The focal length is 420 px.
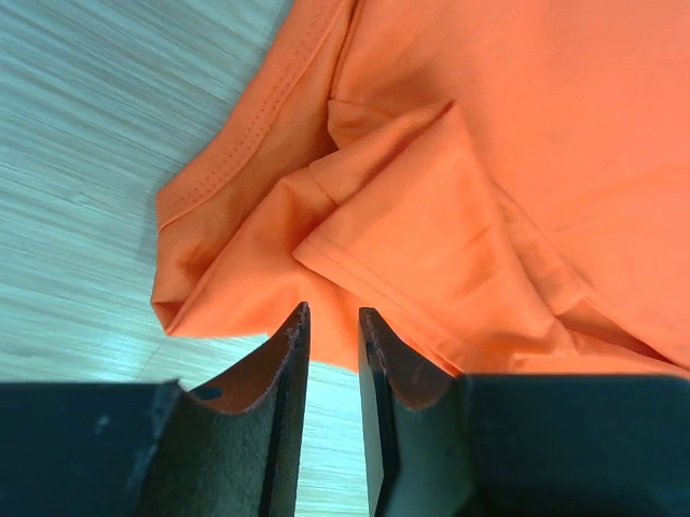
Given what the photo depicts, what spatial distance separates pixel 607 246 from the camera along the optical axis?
229mm

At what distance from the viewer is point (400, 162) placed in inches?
5.63

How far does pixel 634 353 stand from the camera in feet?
0.937

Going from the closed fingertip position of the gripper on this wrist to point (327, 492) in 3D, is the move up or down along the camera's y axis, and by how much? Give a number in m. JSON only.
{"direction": "down", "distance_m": 0.166}

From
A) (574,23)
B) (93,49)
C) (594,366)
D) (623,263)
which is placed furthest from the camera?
(594,366)

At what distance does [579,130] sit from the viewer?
0.186 metres

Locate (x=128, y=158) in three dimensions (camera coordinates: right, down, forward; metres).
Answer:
(-0.080, -0.038, 0.156)

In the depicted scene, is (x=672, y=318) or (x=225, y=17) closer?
(x=225, y=17)

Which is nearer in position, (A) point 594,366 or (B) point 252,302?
(B) point 252,302

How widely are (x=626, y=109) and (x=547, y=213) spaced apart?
0.056 m

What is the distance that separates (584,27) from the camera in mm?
161

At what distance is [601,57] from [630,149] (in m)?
0.052

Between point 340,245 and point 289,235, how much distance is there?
0.019 m

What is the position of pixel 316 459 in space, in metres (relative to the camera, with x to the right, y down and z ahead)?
(-0.021, 0.142, 0.301)

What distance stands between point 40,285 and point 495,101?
7.99 inches

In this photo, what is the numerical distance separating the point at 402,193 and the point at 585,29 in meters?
0.100

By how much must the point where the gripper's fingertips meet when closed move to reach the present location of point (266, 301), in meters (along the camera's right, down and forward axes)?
(-0.028, -0.002, 0.018)

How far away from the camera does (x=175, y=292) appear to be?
6.42 inches

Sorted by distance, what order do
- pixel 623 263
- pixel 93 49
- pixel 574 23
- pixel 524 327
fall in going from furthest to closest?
pixel 623 263
pixel 524 327
pixel 574 23
pixel 93 49

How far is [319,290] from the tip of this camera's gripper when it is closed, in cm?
2.3

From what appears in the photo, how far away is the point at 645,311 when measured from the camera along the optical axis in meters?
0.272

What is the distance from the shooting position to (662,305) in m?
0.274

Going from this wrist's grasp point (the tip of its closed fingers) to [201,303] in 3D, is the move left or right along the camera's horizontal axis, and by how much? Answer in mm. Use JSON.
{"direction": "left", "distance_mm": 51}

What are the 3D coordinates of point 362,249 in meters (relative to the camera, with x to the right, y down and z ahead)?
(0.006, -0.004, 0.153)

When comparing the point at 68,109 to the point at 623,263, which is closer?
the point at 68,109

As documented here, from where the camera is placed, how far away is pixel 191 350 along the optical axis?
0.709 feet

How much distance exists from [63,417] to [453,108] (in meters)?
0.138
